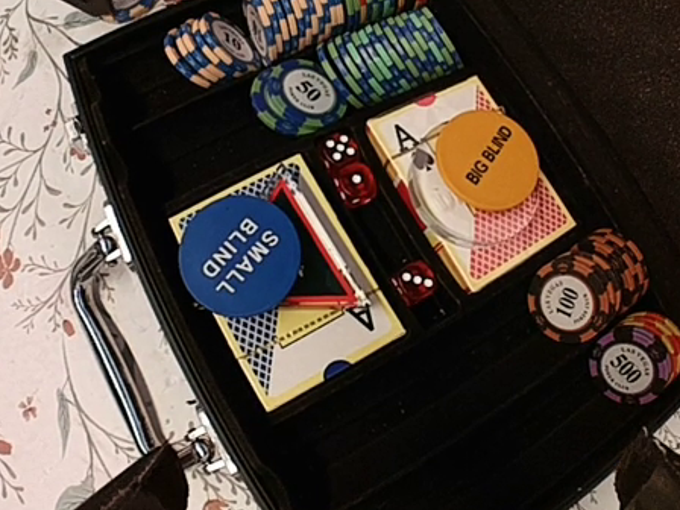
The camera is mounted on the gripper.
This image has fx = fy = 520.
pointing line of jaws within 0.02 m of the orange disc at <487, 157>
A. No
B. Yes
A
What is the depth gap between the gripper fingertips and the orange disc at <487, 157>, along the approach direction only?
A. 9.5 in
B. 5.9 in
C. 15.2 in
B
